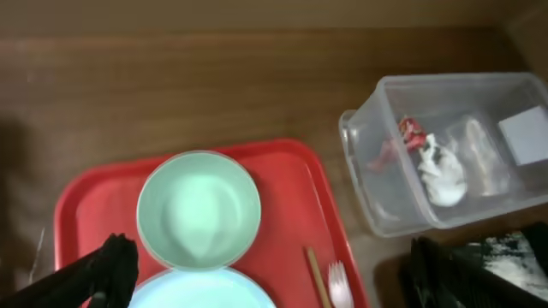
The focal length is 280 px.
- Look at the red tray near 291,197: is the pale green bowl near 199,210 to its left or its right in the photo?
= left
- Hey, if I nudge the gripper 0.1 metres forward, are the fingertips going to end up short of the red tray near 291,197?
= yes
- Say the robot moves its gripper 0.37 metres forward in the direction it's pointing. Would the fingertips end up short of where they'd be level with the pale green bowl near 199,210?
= no
